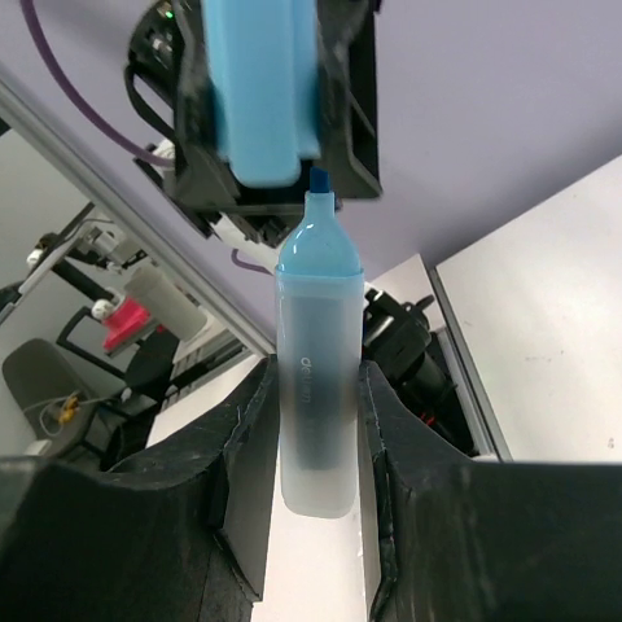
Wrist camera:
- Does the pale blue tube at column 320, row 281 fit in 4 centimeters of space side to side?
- yes
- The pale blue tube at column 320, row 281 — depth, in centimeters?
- 13.0 centimeters
